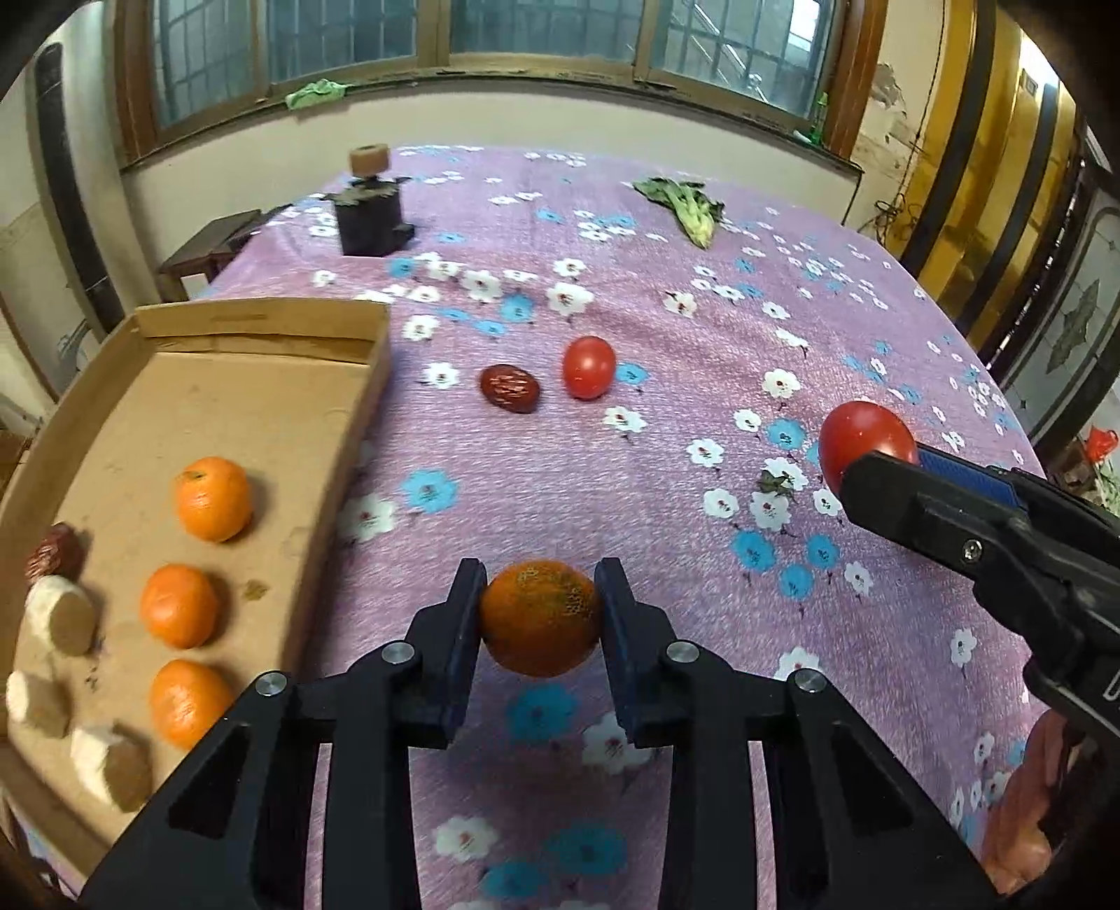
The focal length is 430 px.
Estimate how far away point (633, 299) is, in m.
0.27
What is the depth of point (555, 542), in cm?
17.1
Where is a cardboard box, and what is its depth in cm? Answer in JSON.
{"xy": [351, 435], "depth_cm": 16.2}
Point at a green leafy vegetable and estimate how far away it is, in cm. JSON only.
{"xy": [690, 207], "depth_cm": 38.4}
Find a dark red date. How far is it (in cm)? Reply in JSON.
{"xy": [509, 387], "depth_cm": 20.3}
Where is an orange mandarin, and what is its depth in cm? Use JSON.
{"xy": [541, 617], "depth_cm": 9.9}
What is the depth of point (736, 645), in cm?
14.7
